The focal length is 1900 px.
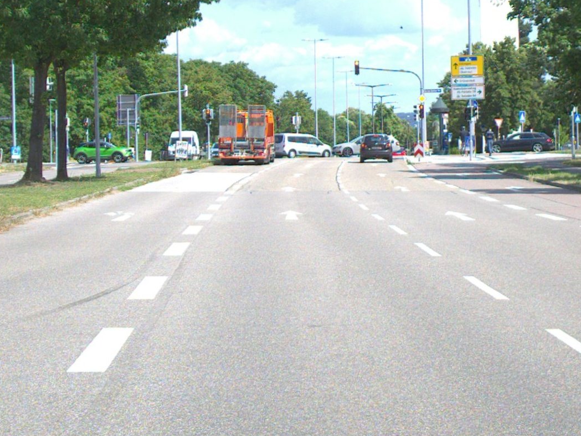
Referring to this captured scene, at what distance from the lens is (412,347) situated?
13.9 meters

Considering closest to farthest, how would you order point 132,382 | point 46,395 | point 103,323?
point 46,395, point 132,382, point 103,323

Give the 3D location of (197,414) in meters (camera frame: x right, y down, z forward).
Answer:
(-0.51, 1.06, 10.35)

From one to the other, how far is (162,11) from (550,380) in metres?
51.3

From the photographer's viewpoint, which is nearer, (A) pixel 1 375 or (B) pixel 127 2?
(A) pixel 1 375

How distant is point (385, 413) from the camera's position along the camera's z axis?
10.5 metres

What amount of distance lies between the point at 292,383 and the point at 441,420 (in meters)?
1.76

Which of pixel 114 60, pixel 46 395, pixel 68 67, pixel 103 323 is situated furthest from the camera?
pixel 114 60

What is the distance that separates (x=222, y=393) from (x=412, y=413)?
1.23 metres

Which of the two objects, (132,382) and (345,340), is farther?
(345,340)

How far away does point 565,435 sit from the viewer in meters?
9.83

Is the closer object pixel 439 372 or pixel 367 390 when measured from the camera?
pixel 367 390

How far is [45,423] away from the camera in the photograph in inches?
397

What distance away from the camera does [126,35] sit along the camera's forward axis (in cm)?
6211

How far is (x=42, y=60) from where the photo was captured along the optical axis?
59533 millimetres

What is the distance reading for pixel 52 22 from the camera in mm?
58404

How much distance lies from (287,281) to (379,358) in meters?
7.06

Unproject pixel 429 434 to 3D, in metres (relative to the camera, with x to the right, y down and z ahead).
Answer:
(0.71, 1.10, 9.78)

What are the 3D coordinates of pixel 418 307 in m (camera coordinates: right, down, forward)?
(1.16, 0.80, 17.21)

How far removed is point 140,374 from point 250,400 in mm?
1373

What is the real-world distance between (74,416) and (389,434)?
180 centimetres

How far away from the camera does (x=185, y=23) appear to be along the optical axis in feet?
208

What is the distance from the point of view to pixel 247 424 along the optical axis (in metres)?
9.94
